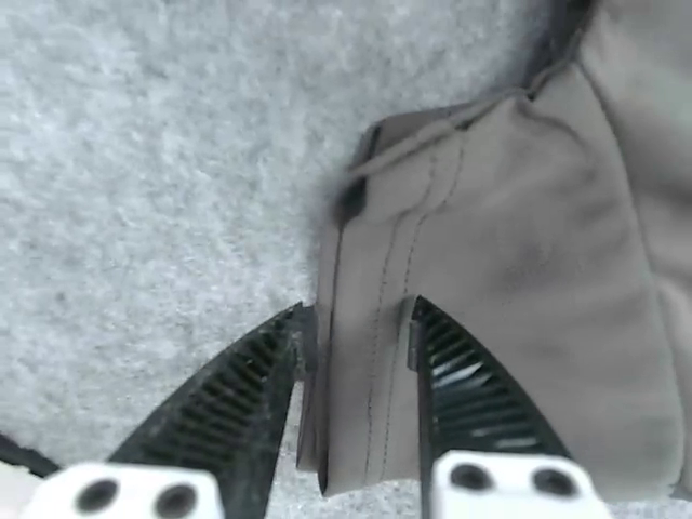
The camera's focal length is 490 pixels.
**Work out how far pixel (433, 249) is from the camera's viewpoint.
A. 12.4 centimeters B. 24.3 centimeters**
A

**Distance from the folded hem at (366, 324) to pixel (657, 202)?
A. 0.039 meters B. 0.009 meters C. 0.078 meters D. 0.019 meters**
C

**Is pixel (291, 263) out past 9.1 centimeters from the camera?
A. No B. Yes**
B

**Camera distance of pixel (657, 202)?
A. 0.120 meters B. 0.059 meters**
A

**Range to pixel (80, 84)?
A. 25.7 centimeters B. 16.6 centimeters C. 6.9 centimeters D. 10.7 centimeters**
D

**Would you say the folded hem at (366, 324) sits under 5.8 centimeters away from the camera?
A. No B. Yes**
A

